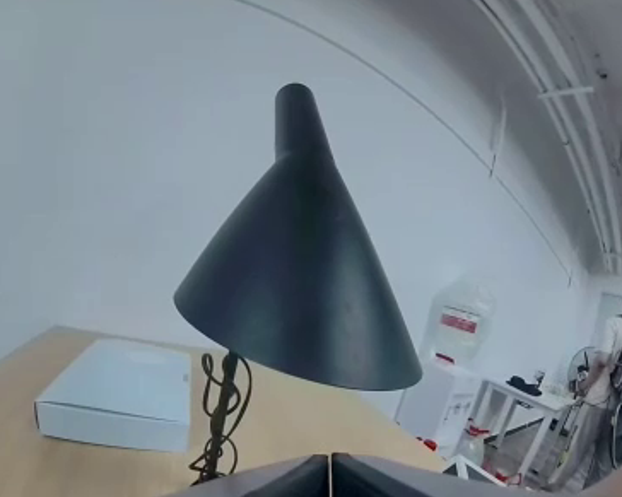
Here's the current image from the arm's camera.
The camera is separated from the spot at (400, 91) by 1.25 m.
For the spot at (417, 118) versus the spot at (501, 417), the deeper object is the spot at (501, 417).
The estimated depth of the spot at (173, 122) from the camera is 0.85 m.
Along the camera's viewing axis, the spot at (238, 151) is 0.93 m out.
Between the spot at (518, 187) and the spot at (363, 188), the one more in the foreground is the spot at (363, 188).
